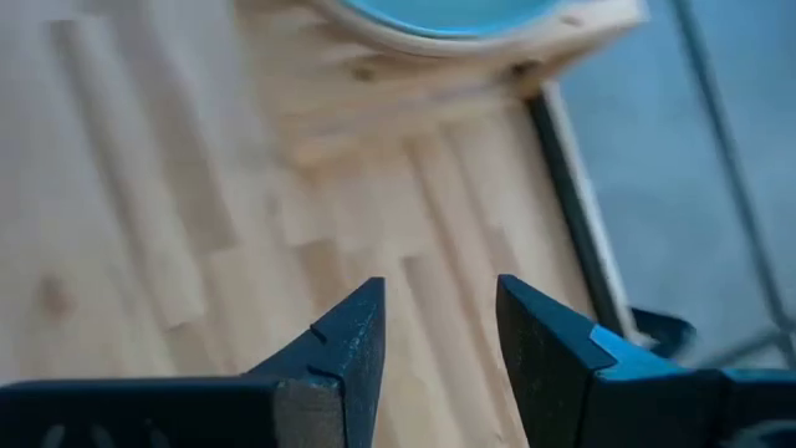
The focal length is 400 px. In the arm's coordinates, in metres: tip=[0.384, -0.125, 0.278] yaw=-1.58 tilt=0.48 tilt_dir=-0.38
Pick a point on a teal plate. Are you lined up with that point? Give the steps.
Teal plate: pixel (438, 19)
Going straight down, the gripper lands at: (361, 268)
Offset right in the picture ≈ 0.021 m
Offset up in the picture ≈ 0.129 m
Picture right, in the arm's axes = (cos(yaw), sin(yaw)) = (cos(-1.58), sin(-1.58)) = (-0.009, -1.000)
Picture up, in the arm's axes = (-sin(yaw), cos(yaw)) = (1.000, -0.009)
Move = offset right * picture right + offset up * picture up = 0.021 * (-0.009, -1.000) + 0.129 * (1.000, -0.009) = (0.129, -0.022) m
Target = tip + move = (0.384, -0.125) + (0.129, -0.022) = (0.513, -0.147) m
Length of the move = sqrt(0.129^2 + (-0.022)^2) = 0.131 m
Lined up (within 0.02 m)? 0.131 >= 0.02, so no
